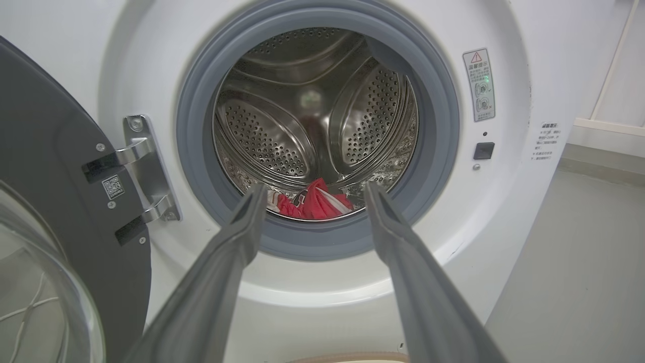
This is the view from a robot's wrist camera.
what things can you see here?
there's a washing machine with its door open, a metal drum, some red and white fabric, and two gripper fingers.
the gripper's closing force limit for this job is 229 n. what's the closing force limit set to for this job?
it's set to 229 n.
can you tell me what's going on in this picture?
a two-fingered gripper is pointed at the open door of a white front-loading washing machine with some red and white fabric inside.
For this photo, is the point at <573, 82> or the point at <461, 275> closer to the camera?
the point at <573, 82>
How much more distant from the viewpoint is the point at <283, 71> than the clothes at <315, 201>?
106 mm
Measure how far the clothes at <315, 201> and the point at <88, 109> are from each other.
361 mm
